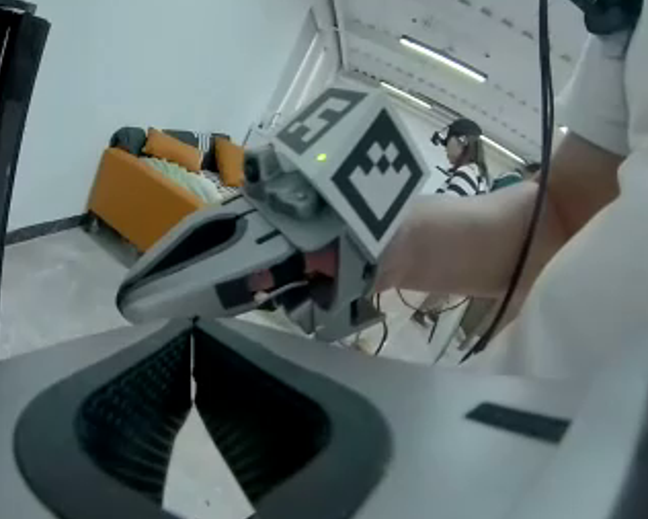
Q1. Would you say the spot at (339,222) lies more than 100 mm from where the camera is? Answer yes or no.
A1. Yes.

Q2. Measure the spot at (263,243) to the spot at (195,13), straight line.
A2. 1850 mm.

Q3. In terms of depth, which comes first from the camera: the spot at (245,1) or the spot at (7,290)?
A3. The spot at (7,290).

Q4. Find out if the spot at (263,304) is farther than 400 mm from the camera
Answer yes or no.
A4. No.

Q5. What distance is the spot at (195,13) from the camera at?
A5. 1274 mm.

Q6. Can you estimate how far the spot at (245,1) is from the spot at (99,23)?
A6. 1285 mm.

Q7. Does the spot at (263,243) sit beyond the 300 mm mark from the camera? Answer yes or no.
A7. No.

